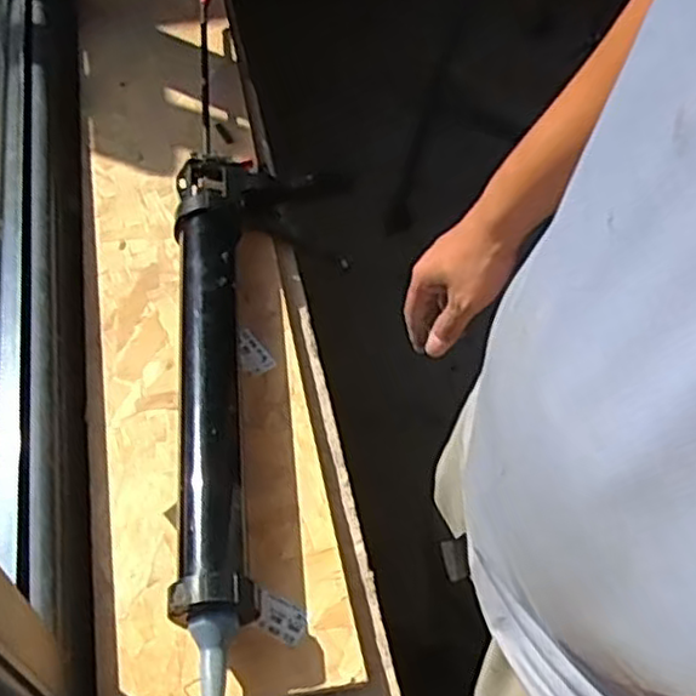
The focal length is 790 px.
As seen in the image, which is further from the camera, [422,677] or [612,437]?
[422,677]

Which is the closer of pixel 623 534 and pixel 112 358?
pixel 623 534

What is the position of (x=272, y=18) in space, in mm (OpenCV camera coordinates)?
(-169, -676, 1651)

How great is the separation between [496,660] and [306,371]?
0.937 ft

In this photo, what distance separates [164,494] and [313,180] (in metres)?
0.373

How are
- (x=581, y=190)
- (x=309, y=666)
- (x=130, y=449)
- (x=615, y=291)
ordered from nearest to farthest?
(x=615, y=291) < (x=581, y=190) < (x=309, y=666) < (x=130, y=449)

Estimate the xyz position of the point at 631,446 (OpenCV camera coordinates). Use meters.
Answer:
(0.095, 0.035, 0.283)

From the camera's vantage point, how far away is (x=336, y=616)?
0.572 m

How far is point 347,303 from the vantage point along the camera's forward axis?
1.872 m

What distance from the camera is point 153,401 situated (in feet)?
2.173

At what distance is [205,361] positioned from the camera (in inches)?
24.34

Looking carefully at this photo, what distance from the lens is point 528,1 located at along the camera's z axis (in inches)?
73.25

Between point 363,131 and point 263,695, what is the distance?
61.45 inches

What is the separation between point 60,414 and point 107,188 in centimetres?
29.7

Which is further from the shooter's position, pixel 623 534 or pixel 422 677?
pixel 422 677

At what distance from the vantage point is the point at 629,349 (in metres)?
0.282

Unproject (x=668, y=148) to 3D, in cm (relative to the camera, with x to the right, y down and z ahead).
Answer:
(9.9, -6.2, 26.6)

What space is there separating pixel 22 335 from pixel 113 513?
0.545 feet

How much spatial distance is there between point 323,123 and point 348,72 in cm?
12.3

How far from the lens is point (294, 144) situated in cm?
184.6

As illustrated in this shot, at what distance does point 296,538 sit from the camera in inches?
23.71

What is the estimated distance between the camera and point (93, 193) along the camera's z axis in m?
0.802

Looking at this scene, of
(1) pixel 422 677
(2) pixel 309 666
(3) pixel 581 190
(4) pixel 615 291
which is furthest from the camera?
(1) pixel 422 677
